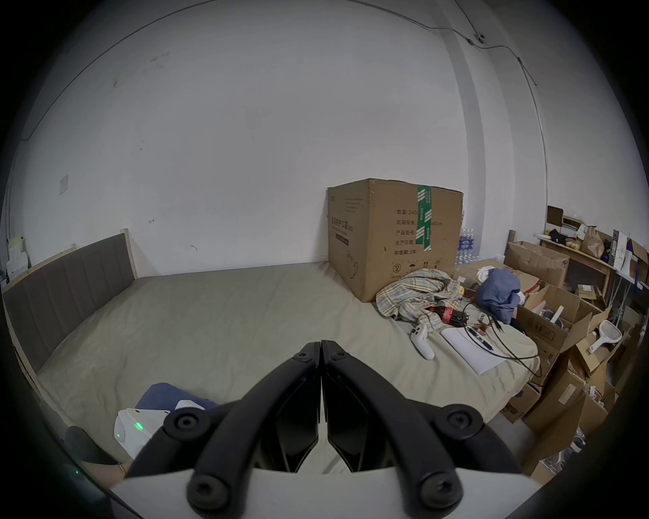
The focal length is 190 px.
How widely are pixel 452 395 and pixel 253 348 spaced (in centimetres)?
55.0

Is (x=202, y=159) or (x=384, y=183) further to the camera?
(x=202, y=159)

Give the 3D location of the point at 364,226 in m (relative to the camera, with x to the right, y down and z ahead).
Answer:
(0.153, -0.128, 0.717)

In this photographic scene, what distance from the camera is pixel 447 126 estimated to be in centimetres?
123.8

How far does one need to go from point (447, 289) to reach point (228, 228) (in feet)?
4.08

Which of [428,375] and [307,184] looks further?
[307,184]

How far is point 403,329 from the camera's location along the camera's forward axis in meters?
0.59

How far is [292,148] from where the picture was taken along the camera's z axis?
1.07 meters

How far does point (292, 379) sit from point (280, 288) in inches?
34.12

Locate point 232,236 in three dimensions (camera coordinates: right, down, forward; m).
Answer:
(-0.595, -0.155, 1.143)

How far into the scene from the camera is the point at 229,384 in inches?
14.70

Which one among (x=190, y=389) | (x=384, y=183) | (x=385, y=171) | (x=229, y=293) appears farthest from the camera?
(x=385, y=171)

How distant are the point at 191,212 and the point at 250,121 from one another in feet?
2.28

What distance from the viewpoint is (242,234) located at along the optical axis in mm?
1157

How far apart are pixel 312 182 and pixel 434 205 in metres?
0.76

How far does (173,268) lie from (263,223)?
2.440 feet

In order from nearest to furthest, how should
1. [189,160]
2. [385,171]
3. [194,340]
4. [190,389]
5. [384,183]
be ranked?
[190,389] → [194,340] → [384,183] → [189,160] → [385,171]

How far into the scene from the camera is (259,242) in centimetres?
119.9

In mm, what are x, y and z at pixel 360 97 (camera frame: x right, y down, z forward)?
(256, -1152, 1030)

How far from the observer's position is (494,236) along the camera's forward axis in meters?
1.49

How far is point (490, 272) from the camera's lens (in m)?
0.68

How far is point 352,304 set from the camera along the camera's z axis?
763 millimetres

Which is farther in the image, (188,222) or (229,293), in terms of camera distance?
(188,222)
